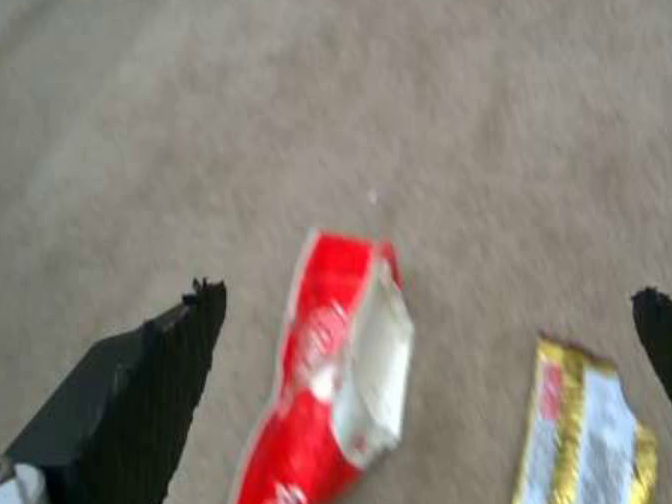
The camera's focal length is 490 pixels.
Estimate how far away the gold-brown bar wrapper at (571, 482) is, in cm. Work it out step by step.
Actual size ≈ 7.5 cm
Edge pixels: (518, 474), (652, 496)
Size in the image = √((652 − 518)² + (496 − 474)²) = 136 px
Depth = focal length × actual size ÷ size in the image = 490 × 7.5 ÷ 136 = 27.0 cm
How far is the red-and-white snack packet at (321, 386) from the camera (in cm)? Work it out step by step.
Actual size ≈ 8.6 cm
Edge pixels: (277, 374), (403, 409)
Size in the image = √((403 − 277)² + (409 − 374)²) = 131 px
Depth = focal length × actual size ÷ size in the image = 490 × 8.6 ÷ 131 = 32.2 cm
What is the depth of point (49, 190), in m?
0.468
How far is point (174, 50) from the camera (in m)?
0.560
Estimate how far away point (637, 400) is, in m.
0.309
